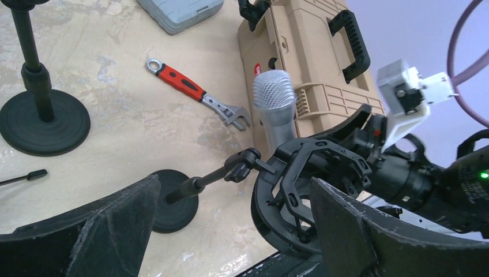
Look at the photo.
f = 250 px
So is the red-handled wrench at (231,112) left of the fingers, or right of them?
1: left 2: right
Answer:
1
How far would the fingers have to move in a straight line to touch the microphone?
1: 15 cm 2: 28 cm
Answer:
1
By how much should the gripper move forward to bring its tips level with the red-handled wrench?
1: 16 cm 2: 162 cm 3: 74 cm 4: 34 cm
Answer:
4
